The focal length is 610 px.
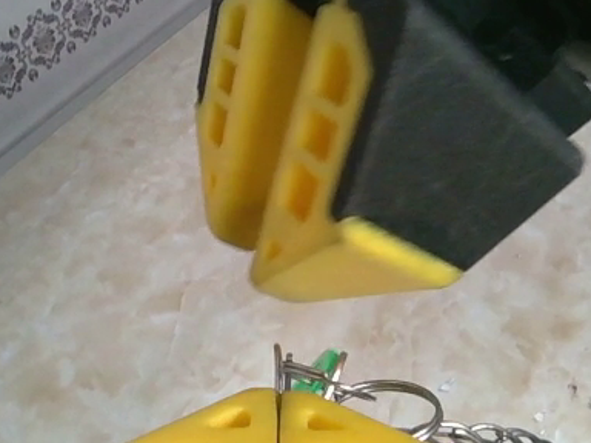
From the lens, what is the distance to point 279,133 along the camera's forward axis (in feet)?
0.461

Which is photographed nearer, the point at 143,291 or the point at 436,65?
the point at 436,65

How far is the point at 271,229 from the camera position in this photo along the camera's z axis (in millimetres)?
123

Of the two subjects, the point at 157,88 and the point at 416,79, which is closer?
the point at 416,79

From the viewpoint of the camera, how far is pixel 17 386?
1.605 ft

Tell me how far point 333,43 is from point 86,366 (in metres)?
0.460

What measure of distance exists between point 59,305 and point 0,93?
26.1cm

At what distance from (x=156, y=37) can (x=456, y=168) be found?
2.448ft

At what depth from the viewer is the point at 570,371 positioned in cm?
50.0

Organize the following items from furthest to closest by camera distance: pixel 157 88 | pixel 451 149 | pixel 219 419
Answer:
pixel 157 88, pixel 451 149, pixel 219 419

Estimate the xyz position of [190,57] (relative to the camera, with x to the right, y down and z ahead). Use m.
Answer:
(-0.132, -0.206, 0.749)

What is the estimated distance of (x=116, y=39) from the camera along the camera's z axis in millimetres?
752

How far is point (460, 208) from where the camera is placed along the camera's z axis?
0.110m

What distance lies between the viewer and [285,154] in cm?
11.8

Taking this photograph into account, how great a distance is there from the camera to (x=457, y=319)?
0.529 metres

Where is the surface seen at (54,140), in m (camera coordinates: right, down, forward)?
(-0.267, -0.090, 0.660)

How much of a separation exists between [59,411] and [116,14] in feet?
1.586

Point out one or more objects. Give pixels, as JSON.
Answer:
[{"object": "green key", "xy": [323, 363]}]
